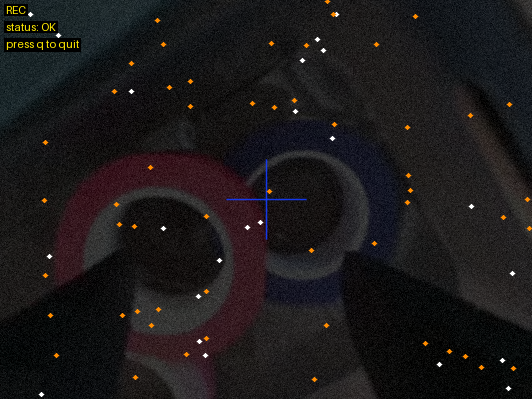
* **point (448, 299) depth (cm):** 8.4
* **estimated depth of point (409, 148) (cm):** 17.7
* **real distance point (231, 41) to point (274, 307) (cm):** 10.3
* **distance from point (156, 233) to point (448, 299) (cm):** 12.0
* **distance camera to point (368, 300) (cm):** 9.6
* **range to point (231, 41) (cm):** 16.0
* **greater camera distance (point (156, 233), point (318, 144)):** point (156, 233)
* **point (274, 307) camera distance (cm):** 18.6
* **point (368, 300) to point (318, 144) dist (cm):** 6.7
